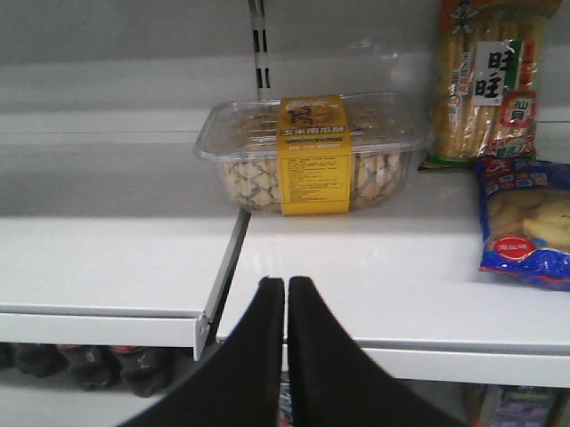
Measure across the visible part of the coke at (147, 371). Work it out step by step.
Physical span ≈ 7.1 cm
Endpoints: (120, 371), (172, 371)
Apparent span = 172 - 120 = 52 px
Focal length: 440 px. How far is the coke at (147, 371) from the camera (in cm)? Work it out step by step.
Depth = focal length · physical span / apparent span = 440 · 7.1 / 52 = 60.1 cm
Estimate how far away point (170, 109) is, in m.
0.650
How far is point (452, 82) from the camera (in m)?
0.519
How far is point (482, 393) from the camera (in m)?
0.507
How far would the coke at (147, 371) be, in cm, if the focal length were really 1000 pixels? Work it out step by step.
Depth = focal length · physical span / apparent span = 1000 · 7.1 / 52 = 136.5 cm
